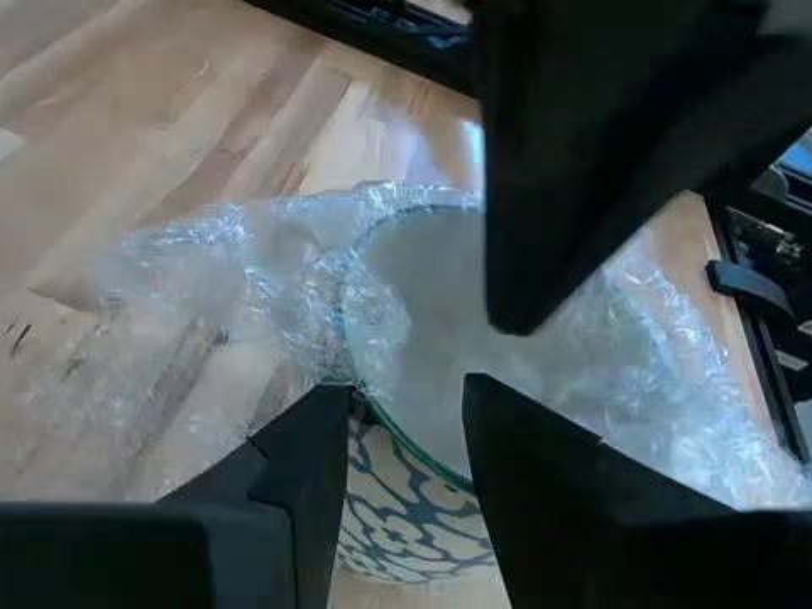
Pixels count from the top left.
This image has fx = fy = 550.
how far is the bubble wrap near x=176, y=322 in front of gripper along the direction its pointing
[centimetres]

11.2 centimetres.

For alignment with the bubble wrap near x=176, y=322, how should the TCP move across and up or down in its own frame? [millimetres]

84 millimetres to the left, then 26 millimetres down.

